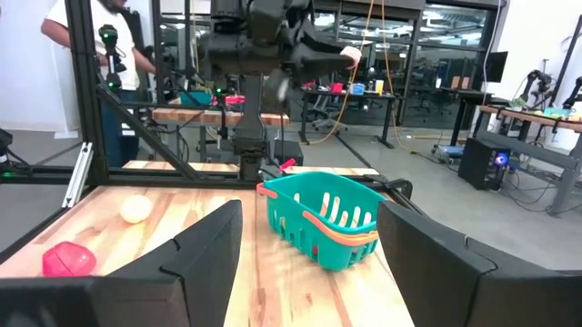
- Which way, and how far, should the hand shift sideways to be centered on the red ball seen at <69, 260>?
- left by 30.2 centimetres
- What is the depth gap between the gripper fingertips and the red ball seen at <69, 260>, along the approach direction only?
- 21.6 centimetres
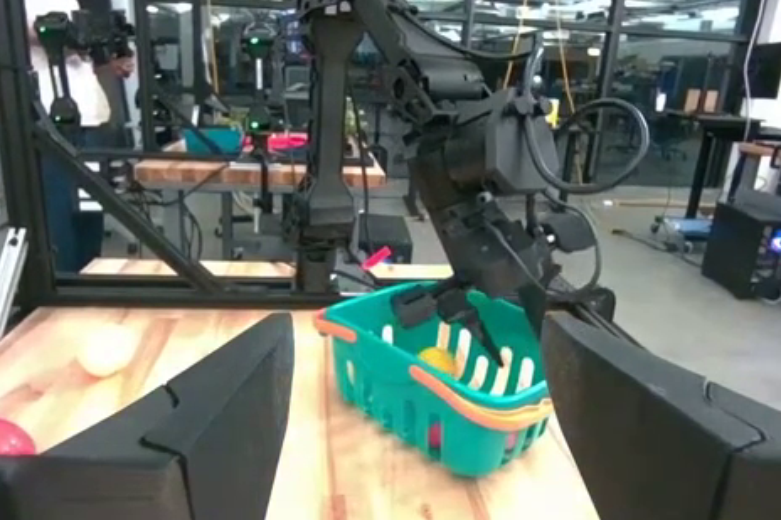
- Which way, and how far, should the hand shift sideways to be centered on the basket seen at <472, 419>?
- right by 5.6 centimetres
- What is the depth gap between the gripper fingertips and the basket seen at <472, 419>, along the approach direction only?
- 24.9 centimetres
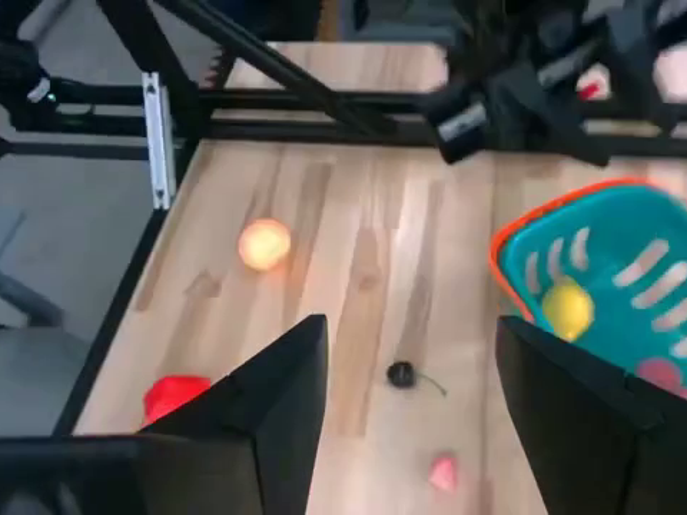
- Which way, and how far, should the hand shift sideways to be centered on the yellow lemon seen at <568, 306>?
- right by 15.0 centimetres
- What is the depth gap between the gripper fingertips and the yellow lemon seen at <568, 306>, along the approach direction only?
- 26.4 centimetres
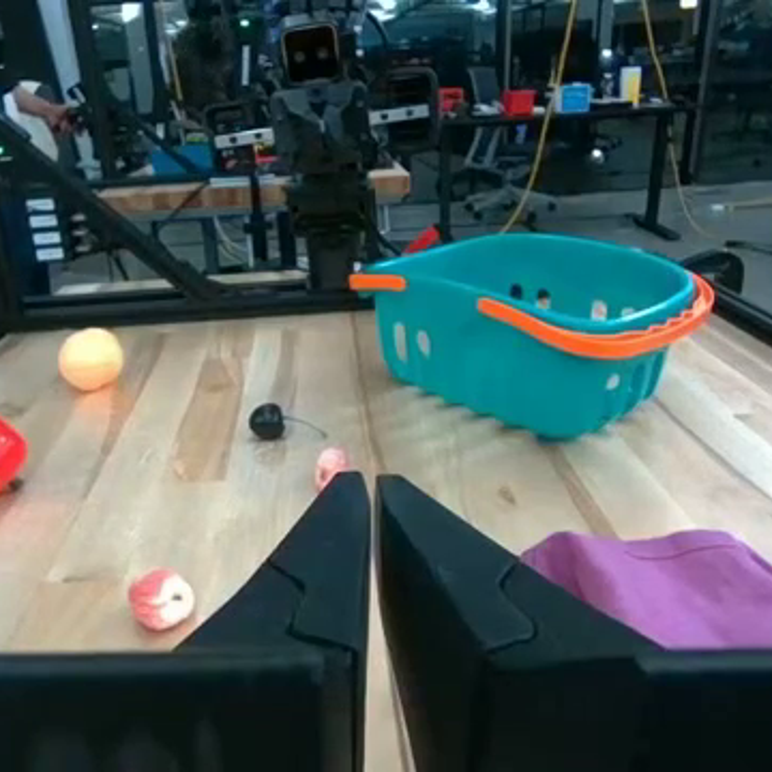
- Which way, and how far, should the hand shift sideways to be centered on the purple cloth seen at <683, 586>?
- right by 15.3 centimetres
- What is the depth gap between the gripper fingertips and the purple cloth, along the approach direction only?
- 16.8 centimetres
